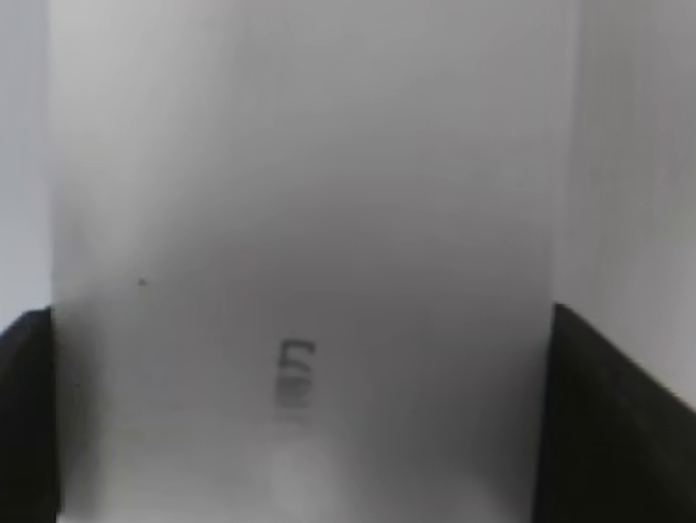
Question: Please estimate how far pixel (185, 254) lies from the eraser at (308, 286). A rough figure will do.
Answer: 15 mm

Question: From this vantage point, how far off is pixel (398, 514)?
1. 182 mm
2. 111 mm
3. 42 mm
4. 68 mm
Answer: 2.

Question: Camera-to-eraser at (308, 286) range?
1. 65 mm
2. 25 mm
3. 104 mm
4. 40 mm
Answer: 3.

